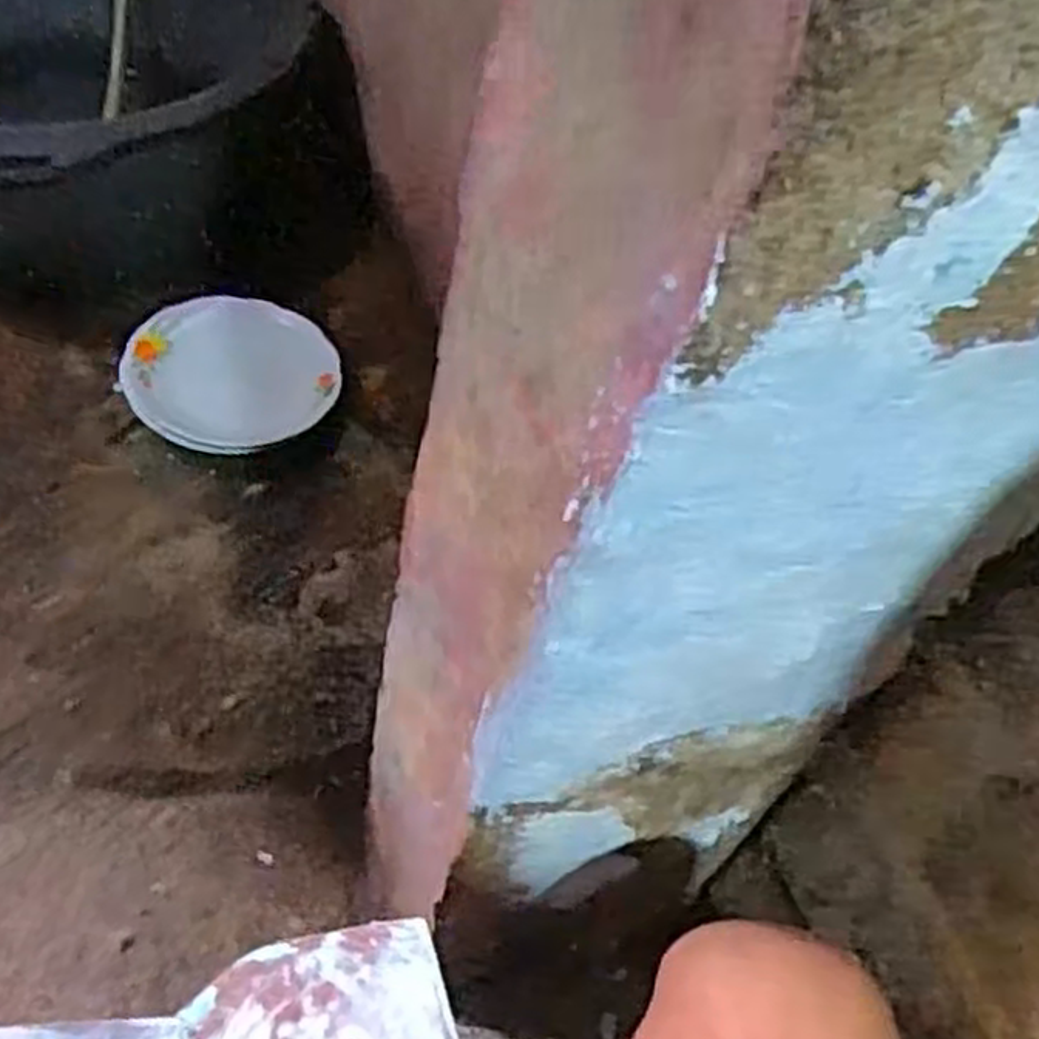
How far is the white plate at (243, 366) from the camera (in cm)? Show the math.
Endpoints: (117, 374), (342, 374)
True size ≈ 22.6 cm
Size in pixels = 342 - 117 = 225 px
Focal length ≈ 1130 px
Depth = focal length × true size / size in pixels = 1130 × 22.6 / 225 = 113.5 cm
